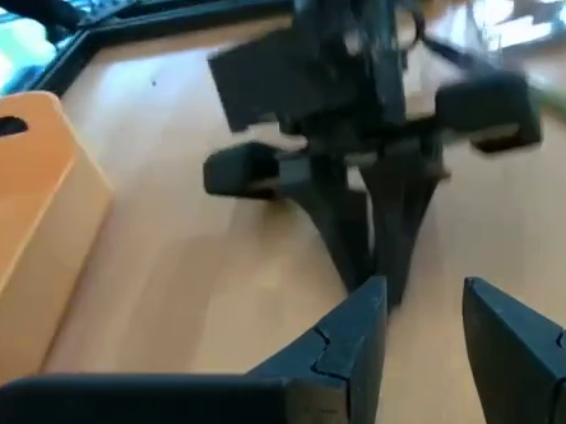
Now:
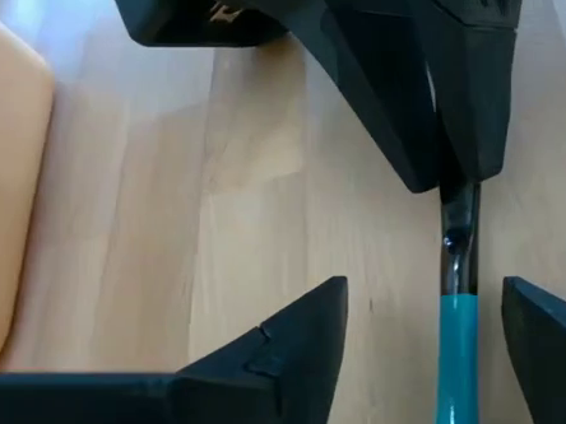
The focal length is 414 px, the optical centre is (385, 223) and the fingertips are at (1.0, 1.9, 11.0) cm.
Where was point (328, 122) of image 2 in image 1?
[300, 258]
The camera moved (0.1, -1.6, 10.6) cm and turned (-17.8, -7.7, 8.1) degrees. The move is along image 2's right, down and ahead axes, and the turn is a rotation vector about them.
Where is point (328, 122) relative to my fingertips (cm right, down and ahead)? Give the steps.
Same point in image 1: (300, 258)
Lens distortion: small
With the camera's turn undone = (300, 258) rotated by (17.8, 7.7, -8.1) degrees = (353, 136)
Shift in x = 353 - 328 = 25 px
Pixels from centre = 353 - 385 = -32 px
Depth = (focal length × move right - pixels from centre × move ahead) / shift = (414 × 0.1 - (-32) × 10.6) / 25 = (41.4 - (-339.2)) / 25 = 380.6 / 25 = 15.2 cm
Right of the camera = (x - centre x) × depth / focal length = (328 - 385) × 15.2 / 414 = -2.1 cm
Down from the camera = (y - centre y) × depth / focal length = (122 - 223) × 15.2 / 414 = -3.7 cm
Offset = (right, down, depth) - fingertips = (-2.1, -3.7, 15.2) - (1.0, 1.9, 11.0) = (-3.1, -5.6, 4.2) cm
Between the fingers? no
